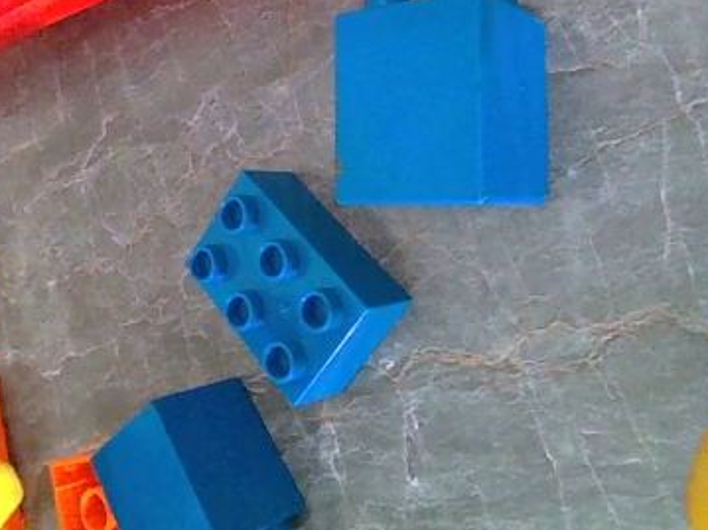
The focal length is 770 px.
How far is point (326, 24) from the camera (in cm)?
19.6
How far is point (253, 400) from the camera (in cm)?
20.7
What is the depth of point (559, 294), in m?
0.16
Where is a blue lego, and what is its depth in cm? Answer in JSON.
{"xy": [442, 71], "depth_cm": 13.9}
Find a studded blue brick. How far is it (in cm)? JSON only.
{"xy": [312, 304], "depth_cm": 17.1}
